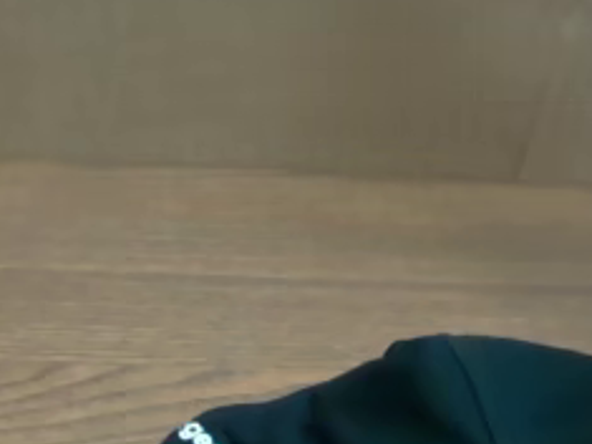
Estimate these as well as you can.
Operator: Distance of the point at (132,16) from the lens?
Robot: In this image, the depth of the point at (132,16) is roughly 21.8 in.
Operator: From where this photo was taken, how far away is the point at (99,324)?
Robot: Relative to the camera, the point at (99,324) sits at a depth of 16.4 in.
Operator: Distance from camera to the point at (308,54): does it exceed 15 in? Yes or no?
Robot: yes
